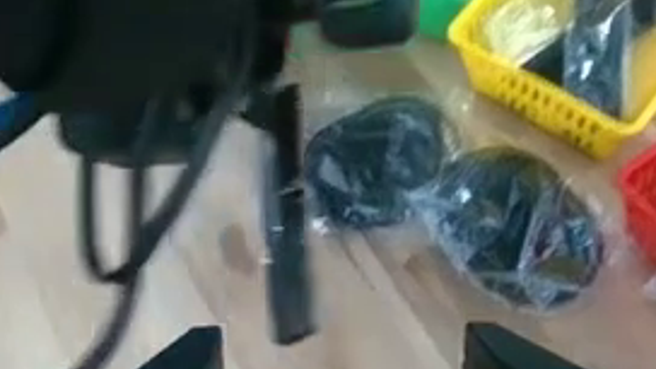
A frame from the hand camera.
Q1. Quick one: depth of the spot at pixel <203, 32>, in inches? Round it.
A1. 8 inches

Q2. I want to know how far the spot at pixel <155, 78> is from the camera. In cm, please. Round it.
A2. 22 centimetres

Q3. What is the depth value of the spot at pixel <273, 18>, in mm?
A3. 301 millimetres

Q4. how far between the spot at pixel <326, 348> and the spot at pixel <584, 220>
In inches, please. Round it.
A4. 6 inches

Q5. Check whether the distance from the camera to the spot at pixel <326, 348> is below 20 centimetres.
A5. No

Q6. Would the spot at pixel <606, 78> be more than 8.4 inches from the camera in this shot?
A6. Yes

